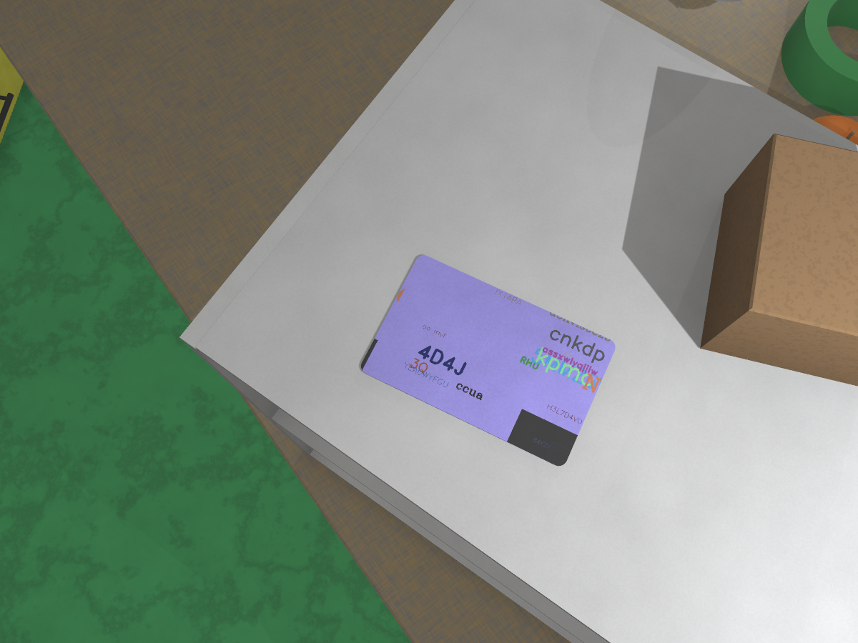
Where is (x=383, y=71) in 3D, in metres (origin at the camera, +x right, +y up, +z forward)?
(-0.041, 0.228, 0.727)

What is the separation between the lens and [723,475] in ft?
0.975

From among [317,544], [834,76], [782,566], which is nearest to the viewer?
[782,566]

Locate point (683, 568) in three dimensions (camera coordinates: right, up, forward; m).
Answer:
(0.092, -0.089, 0.288)

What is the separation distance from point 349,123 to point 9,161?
44.99 inches

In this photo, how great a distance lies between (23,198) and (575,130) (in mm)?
1476

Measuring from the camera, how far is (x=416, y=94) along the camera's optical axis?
344mm

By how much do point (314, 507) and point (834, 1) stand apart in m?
1.059

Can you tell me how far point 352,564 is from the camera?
53.04 inches

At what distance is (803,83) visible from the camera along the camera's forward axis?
0.711 metres

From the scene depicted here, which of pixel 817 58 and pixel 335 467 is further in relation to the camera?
pixel 817 58

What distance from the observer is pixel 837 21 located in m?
0.736

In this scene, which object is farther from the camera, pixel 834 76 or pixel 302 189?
pixel 834 76

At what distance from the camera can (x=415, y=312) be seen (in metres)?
0.314

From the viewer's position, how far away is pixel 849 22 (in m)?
0.737

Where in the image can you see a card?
(490,359)

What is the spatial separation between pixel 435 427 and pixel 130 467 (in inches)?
48.35

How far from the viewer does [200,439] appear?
1.407 m
